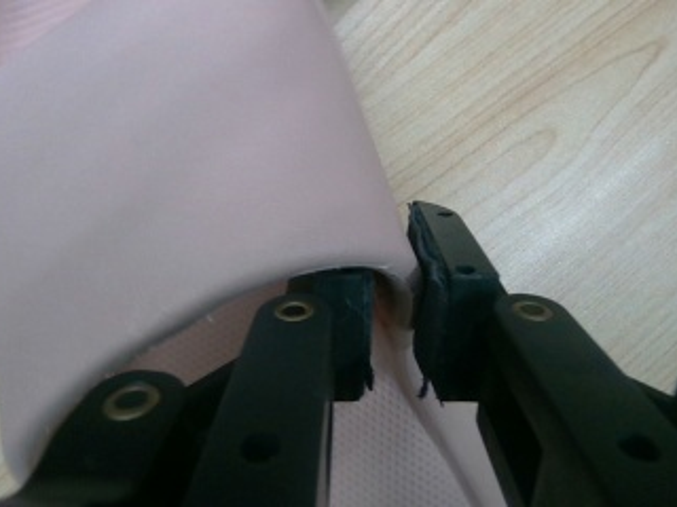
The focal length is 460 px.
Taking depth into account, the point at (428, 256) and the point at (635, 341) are 0.101 metres apart.
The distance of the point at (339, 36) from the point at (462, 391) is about 0.115 metres.
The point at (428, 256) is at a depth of 0.093 metres.
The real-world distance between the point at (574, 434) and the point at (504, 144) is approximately 0.114 metres.
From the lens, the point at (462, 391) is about 0.087 metres away.
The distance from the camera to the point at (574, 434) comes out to 0.052 metres.
